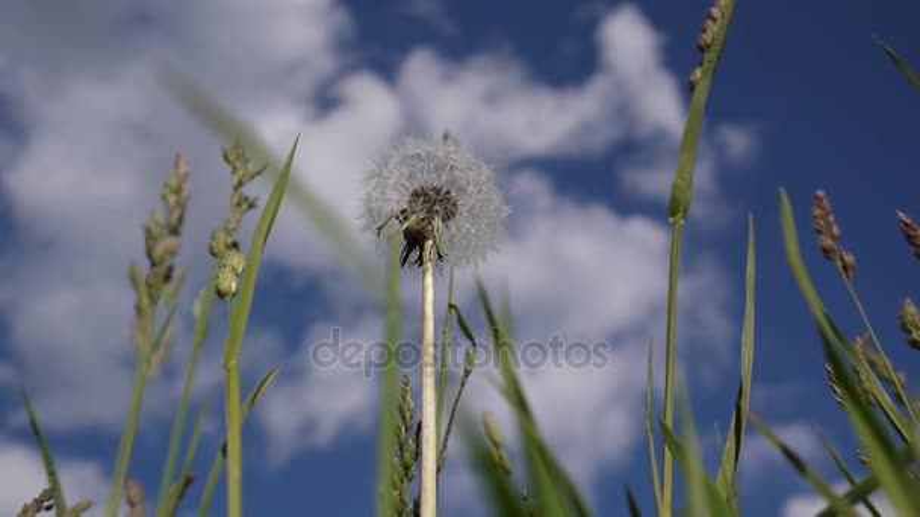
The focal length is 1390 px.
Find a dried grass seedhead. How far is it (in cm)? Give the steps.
Pixel: (161, 257)
Edge pixels: (141, 356), (182, 156)
Apparent size = √((182 − 141)² + (356 − 156)²) = 204 px
Actual size ≈ 6.5 cm
Depth = focal length × actual size / apparent size = 1390 × 6.5 / 204 = 44.3 cm
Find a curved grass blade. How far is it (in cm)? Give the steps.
Pixel: (743, 389)
Edge pixels: (731, 507), (752, 219)
Apparent size = √((752 − 731)² + (507 − 219)²) = 289 px
Actual size ≈ 11.5 cm
Depth = focal length × actual size / apparent size = 1390 × 11.5 / 289 = 55.3 cm
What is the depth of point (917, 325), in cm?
65.0
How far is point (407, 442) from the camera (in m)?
0.554
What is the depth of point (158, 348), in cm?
44.7
